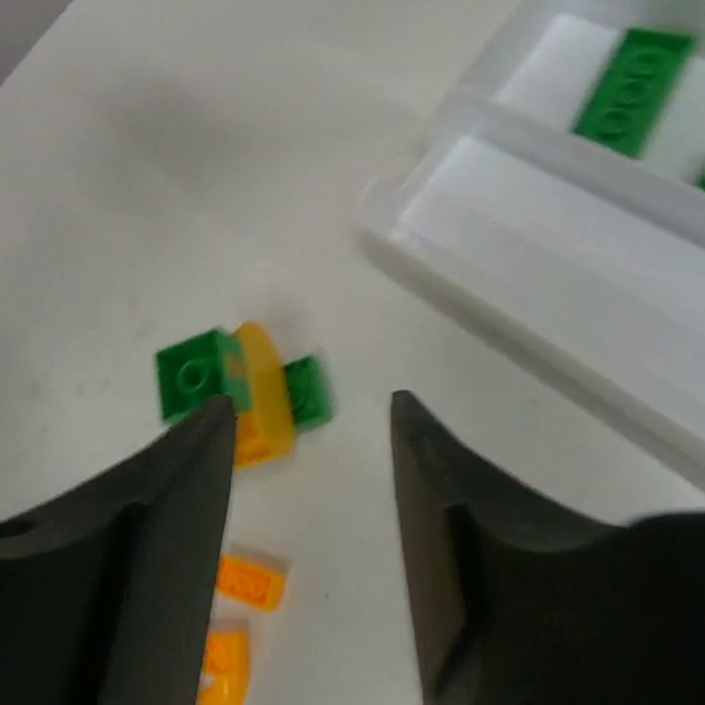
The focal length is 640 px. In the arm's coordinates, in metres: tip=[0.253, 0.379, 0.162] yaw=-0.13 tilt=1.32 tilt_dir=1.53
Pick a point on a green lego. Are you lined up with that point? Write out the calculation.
Green lego: at (636, 84)
Where the gripper would land if it went straight down: (439, 494)
Offset right in the image ≈ 0.108 m
Offset up in the image ≈ 0.164 m
Image right, in the arm's axes = (cos(yaw), sin(yaw)) = (cos(-0.13), sin(-0.13)) = (0.992, -0.130)
Image up, in the arm's axes = (-sin(yaw), cos(yaw)) = (0.130, 0.992)
Move = offset right × image right + offset up × image up = 0.108 × (0.992, -0.130) + 0.164 × (0.130, 0.992) = (0.128, 0.149) m
New position = tip + move = (0.253, 0.379) + (0.128, 0.149) = (0.381, 0.528) m
Length of the move = √(0.128² + 0.149²) = 0.196 m
Lined up (within 0.02 m)? 0.196 ≥ 0.02, so no
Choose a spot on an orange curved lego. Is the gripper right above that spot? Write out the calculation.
Orange curved lego: at (252, 584)
Where the gripper would land if it went straight down: (439, 494)
Offset right in the image ≈ -0.085 m
Offset up in the image ≈ -0.033 m
Image right, in the arm's axes = (cos(yaw), sin(yaw)) = (cos(-0.13), sin(-0.13)) = (0.992, -0.130)
Image up, in the arm's axes = (-sin(yaw), cos(yaw)) = (0.130, 0.992)
Move = offset right × image right + offset up × image up = -0.085 × (0.992, -0.130) + (-0.033) × (0.130, 0.992) = (-0.089, -0.022) m
New position = tip + move = (0.253, 0.379) + (-0.089, -0.022) = (0.164, 0.357) m
Length of the move = √((-0.089)² + (-0.022)²) = 0.092 m
Lined up (within 0.02 m)? 0.092 ≥ 0.02, so no
